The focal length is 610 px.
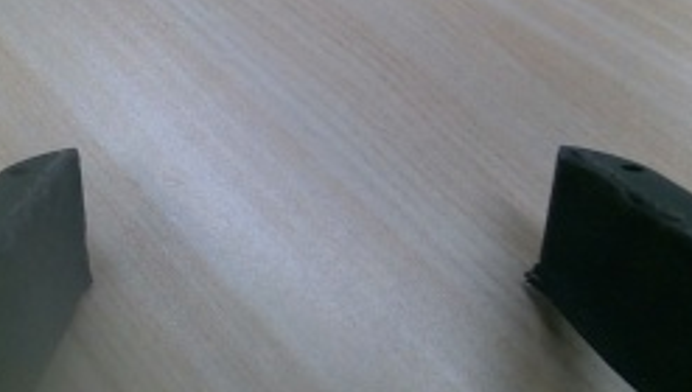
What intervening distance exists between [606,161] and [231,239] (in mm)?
59

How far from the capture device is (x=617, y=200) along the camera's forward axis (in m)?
0.081

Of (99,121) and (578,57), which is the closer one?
(99,121)

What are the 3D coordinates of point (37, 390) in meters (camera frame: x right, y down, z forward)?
(-0.048, 0.031, 0.092)

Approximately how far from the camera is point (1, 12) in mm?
119

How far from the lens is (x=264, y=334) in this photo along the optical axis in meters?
0.100

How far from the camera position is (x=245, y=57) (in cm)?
12.2

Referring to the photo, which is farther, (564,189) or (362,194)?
(362,194)

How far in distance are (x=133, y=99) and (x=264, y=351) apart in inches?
2.15

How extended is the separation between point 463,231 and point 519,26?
0.165 feet

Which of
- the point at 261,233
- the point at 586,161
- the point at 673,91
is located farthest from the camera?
the point at 673,91

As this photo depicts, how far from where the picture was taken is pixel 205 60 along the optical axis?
0.396 feet

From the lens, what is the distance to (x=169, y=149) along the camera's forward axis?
111mm

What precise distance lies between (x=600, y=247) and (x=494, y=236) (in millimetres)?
29

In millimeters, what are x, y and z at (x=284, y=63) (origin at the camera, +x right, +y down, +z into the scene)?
(-13, -27, 122)

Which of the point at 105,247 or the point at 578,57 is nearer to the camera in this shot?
the point at 105,247

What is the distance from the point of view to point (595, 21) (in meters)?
0.137

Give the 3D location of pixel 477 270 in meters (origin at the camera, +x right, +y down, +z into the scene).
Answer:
(0.022, 0.013, 0.110)

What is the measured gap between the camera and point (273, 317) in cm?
10.1

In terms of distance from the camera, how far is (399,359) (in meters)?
0.102

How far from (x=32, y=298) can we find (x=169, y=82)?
59 mm

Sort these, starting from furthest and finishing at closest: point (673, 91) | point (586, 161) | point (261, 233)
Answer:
1. point (673, 91)
2. point (261, 233)
3. point (586, 161)

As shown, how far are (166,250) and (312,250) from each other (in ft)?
0.083
